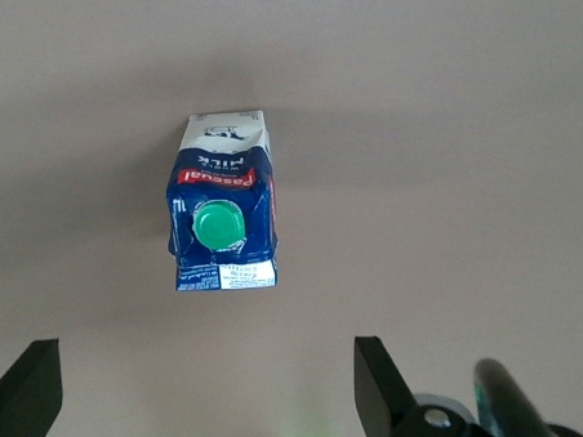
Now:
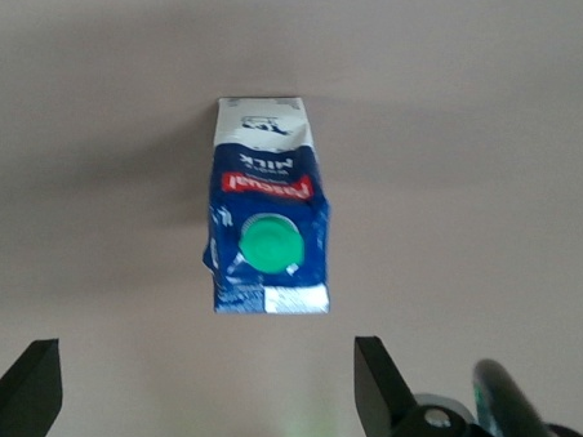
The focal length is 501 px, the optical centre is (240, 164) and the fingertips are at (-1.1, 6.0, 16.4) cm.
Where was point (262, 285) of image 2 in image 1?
[216, 264]
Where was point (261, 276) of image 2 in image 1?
[213, 254]
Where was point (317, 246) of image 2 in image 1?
[260, 225]
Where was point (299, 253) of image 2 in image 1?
[243, 231]
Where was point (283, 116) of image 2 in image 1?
[242, 125]
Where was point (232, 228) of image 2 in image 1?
[185, 213]
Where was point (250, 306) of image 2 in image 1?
[207, 283]
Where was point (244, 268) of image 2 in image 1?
[198, 248]
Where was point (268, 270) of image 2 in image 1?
[217, 247]
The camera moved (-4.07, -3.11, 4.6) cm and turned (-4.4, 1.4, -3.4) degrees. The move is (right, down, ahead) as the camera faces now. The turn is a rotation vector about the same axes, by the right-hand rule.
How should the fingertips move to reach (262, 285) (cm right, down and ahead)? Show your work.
In image 1: (216, 264)
Lens distortion: small
Without the rotation = (216, 264) rotated by (4.4, -1.4, 3.4) degrees = (199, 223)
Shift in x = 199 − 262 = -63 px
Pixels from centre = 199 − 240 = -41 px
Depth = (focal length × move right − pixels from centre × move ahead) ÷ shift = (501 × (-4.07) − (-41) × 4.6) ÷ (-63) = (-2039.07 − (-188.6)) ÷ (-63) = -1850.47 ÷ (-63) = 29.4 cm
Right of the camera = (x − centre x) × depth ÷ focal length = (262 − 240) × 29.4 ÷ 501 = 1.3 cm
Down from the camera = (y − centre y) × depth ÷ focal length = (285 − 164) × 29.4 ÷ 501 = 7.1 cm
Offset = (right, down, depth) − fingertips = (1.3, 7.1, 29.4) − (-1.1, 6.0, 16.4) = (2.4, 1.1, 13.0) cm
Is that point where the fingertips would close? no
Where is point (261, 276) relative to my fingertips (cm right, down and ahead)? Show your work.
In image 1: (213, 254)
Lens distortion: small
Without the rotation = (213, 254) rotated by (4.4, -1.4, 3.4) degrees = (197, 213)
Shift in x = 197 − 261 = -64 px
Pixels from centre = 197 − 240 = -43 px
Depth = (focal length × move right − pixels from centre × move ahead) ÷ shift = (501 × (-4.07) − (-43) × 4.6) ÷ (-64) = (-2039.07 − (-197.8)) ÷ (-64) = -1841.27 ÷ (-64) = 28.8 cm
Right of the camera = (x − centre x) × depth ÷ focal length = (261 − 240) × 28.8 ÷ 501 = 1.2 cm
Down from the camera = (y − centre y) × depth ÷ focal length = (276 − 164) × 28.8 ÷ 501 = 6.4 cm
Offset = (right, down, depth) − fingertips = (1.2, 6.4, 28.8) − (-1.1, 6.0, 16.4) = (2.3, 0.4, 12.4) cm
Is that point where the fingertips would close? no
